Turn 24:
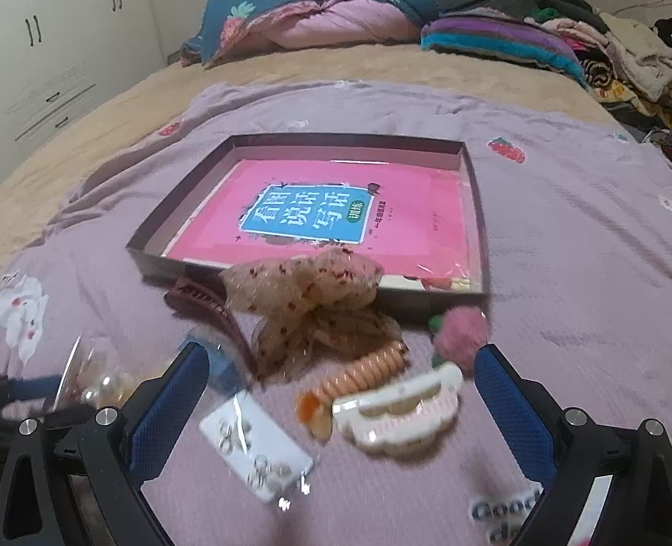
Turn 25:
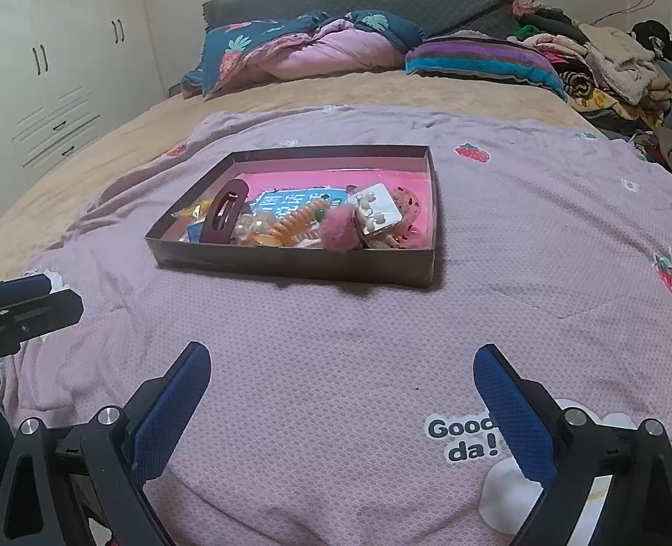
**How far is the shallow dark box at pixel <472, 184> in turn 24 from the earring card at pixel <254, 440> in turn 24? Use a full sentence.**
The Euclidean distance from the shallow dark box at pixel <472, 184> in turn 24 to the earring card at pixel <254, 440> in turn 24 measures 0.280m.

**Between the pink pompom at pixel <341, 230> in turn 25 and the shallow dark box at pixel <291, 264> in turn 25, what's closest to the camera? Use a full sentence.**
Between the pink pompom at pixel <341, 230> in turn 25 and the shallow dark box at pixel <291, 264> in turn 25, the one closer to the camera is the pink pompom.

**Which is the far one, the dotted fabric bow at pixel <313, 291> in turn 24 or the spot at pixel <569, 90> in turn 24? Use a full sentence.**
From the camera's viewpoint, the farther of the dotted fabric bow at pixel <313, 291> in turn 24 and the spot at pixel <569, 90> in turn 24 is the spot at pixel <569, 90> in turn 24.

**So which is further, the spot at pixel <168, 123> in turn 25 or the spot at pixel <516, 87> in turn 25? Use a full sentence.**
Comparing how far the spot at pixel <168, 123> in turn 25 and the spot at pixel <516, 87> in turn 25 are from the camera, the farther is the spot at pixel <168, 123> in turn 25.

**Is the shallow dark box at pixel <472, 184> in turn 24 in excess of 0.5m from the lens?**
No

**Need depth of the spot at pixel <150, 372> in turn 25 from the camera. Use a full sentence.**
The camera's distance to the spot at pixel <150, 372> in turn 25 comes out to 0.229m.

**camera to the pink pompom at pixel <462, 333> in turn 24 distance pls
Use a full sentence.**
Measured from the camera, the pink pompom at pixel <462, 333> in turn 24 is 0.181m away.

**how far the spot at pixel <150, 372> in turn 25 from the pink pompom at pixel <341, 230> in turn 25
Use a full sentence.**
The pink pompom at pixel <341, 230> in turn 25 lies at a distance from the spot at pixel <150, 372> in turn 25 of about 0.195m.

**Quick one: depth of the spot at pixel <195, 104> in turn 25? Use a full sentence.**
The distance between the lens and the spot at pixel <195, 104> in turn 25 is 1.186m.

